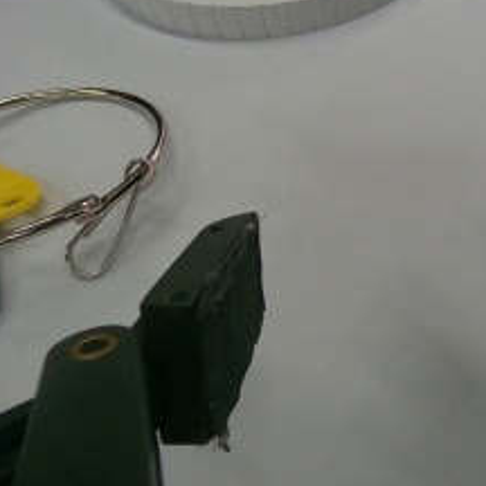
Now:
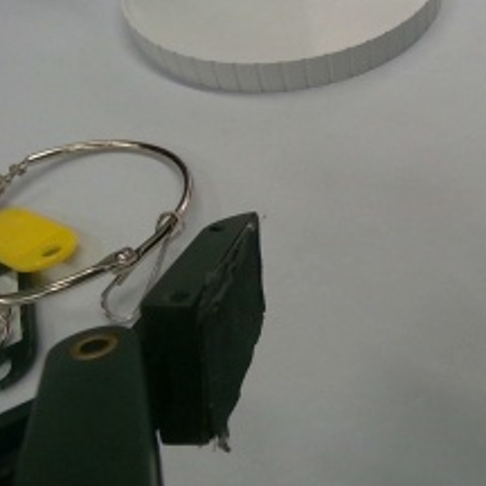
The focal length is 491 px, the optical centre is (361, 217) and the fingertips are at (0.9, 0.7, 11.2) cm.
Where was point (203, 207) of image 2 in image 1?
[178, 157]
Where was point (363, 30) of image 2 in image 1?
out of view
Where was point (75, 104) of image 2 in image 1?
[40, 50]
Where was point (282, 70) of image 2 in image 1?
[265, 15]
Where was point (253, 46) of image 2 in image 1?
out of view
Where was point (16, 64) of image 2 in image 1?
out of view
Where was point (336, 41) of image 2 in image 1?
out of view
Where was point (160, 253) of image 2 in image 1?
[130, 202]
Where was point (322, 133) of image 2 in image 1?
[308, 84]
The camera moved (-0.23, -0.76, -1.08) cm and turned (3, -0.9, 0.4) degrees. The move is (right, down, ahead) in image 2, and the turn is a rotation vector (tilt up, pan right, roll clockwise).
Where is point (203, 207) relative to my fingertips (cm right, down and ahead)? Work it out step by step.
Match in image 1: (178, 157)
Lens distortion: small
With the camera's turn undone = (178, 157) rotated by (-3, 0.9, -0.4) degrees = (187, 184)
Shift in y = 184 - 207 = -23 px
Pixels from centre = 184 - 217 = -33 px
Depth = (focal length * move down - pixels from centre * move ahead) / shift = (491 * (-0.76) - (-33) * (-1.08)) / (-23) = (-373.16 - 35.64) / (-23) = -408.8 / (-23) = 17.8 cm
Right of the camera = (x - centre x) * depth / focal length = (203 - 361) * 17.8 / 491 = -5.7 cm
Down from the camera = (y - centre y) * depth / focal length = (207 - 217) * 17.8 / 491 = -0.4 cm
Offset = (right, down, depth) - fingertips = (-5.7, -0.4, 17.8) - (0.9, 0.7, 11.2) = (-6.6, -1.1, 6.6) cm
If I closed now, would that point be between the fingertips? no
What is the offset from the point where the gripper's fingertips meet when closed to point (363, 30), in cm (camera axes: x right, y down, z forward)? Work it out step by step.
Match in image 1: out of view, so can't triangulate
Estimated depth: about 22.2 cm
Right of the camera = (x - centre x) * depth / focal length = (363 - 361) * 22.2 / 491 = 0.1 cm
Down from the camera = (y - centre y) * depth / focal length = (30 - 217) * 22.2 / 491 = -8.5 cm
Offset = (right, down, depth) - fingertips = (0.1, -8.5, 22.2) - (0.9, 0.7, 11.2) = (-0.8, -9.2, 11.0) cm
If I closed now, would that point be between the fingertips? no
